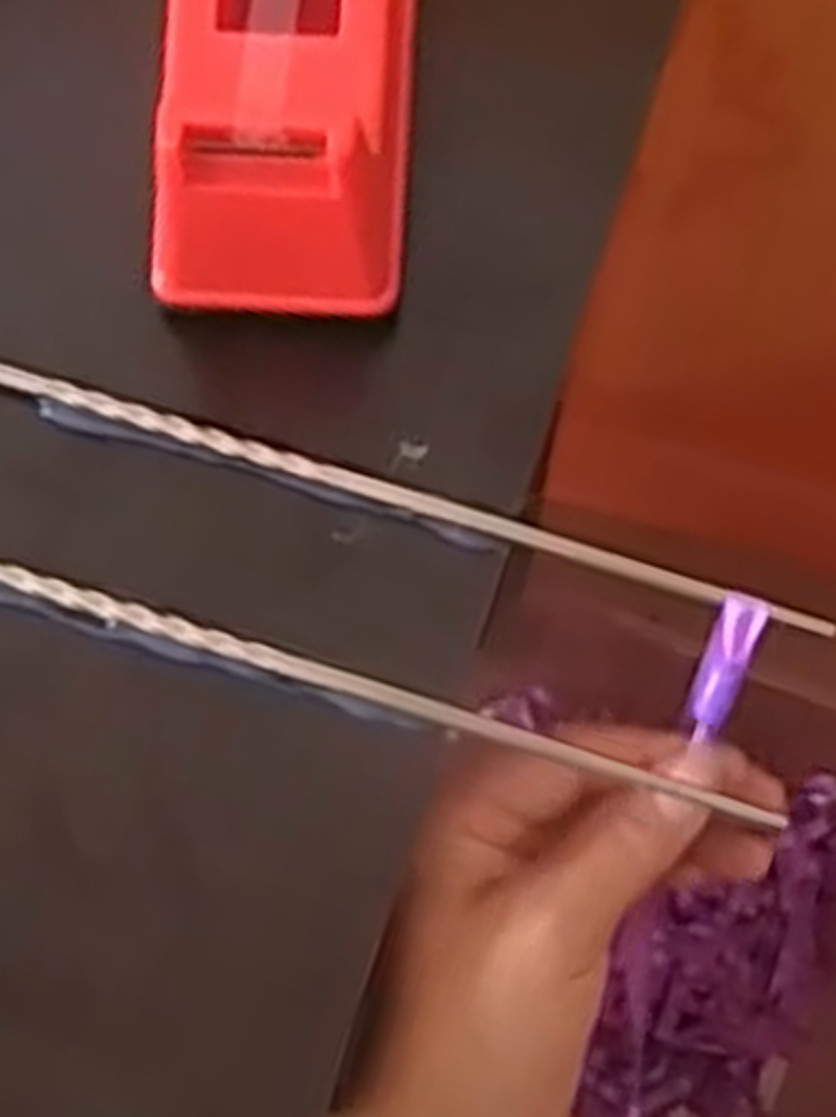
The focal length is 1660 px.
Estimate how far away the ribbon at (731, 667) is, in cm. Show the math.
Edges: (750, 597), (693, 741)
Actual span ≈ 3.7 cm
Span in the image = √((750 - 693)² + (741 - 597)²) = 155 px
Depth = focal length × actual span / span in the image = 1660 × 3.7 / 155 = 39.6 cm
